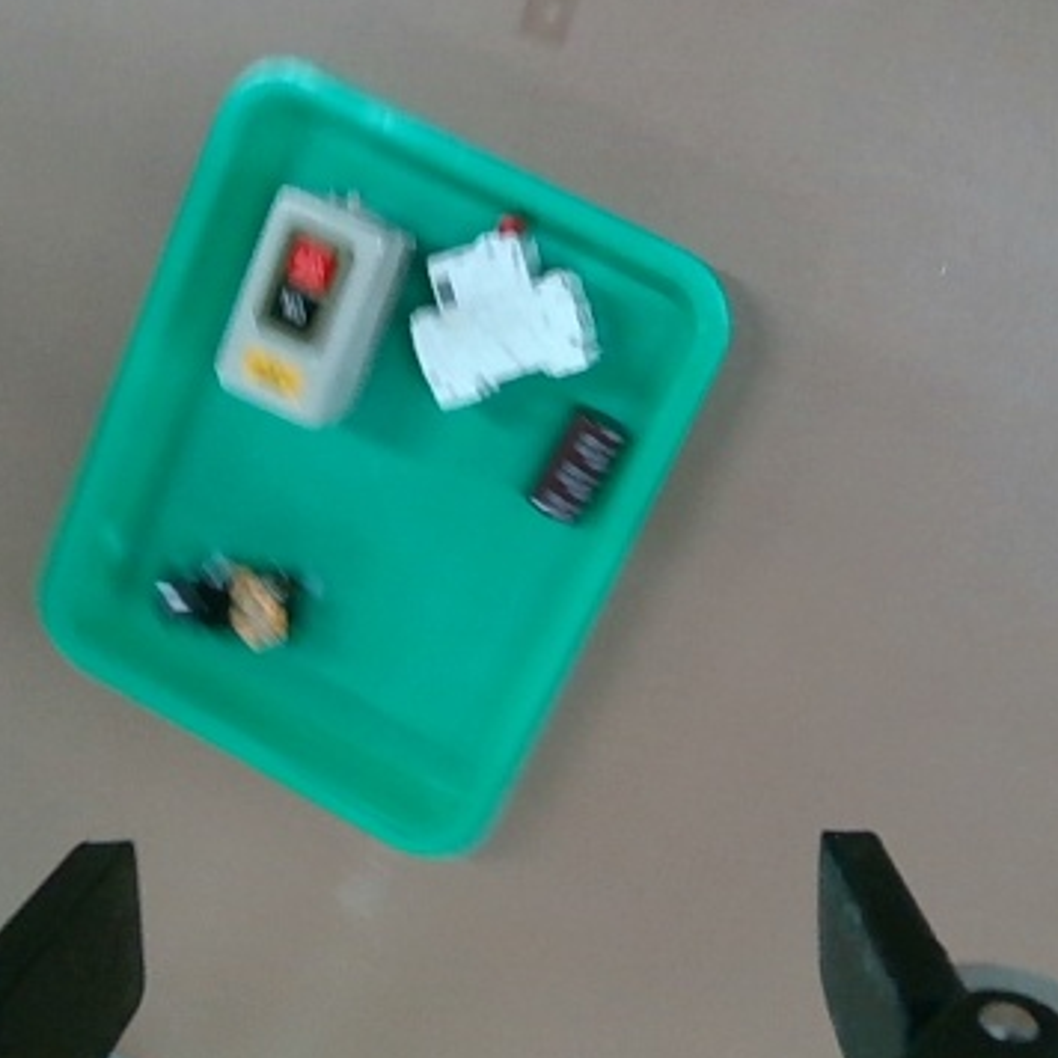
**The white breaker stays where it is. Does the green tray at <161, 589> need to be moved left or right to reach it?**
right

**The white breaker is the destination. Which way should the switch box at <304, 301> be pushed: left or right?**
right

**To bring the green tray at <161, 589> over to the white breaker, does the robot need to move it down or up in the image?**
up

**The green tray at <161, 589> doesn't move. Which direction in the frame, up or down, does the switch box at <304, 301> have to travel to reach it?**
down

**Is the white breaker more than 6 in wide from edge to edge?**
no

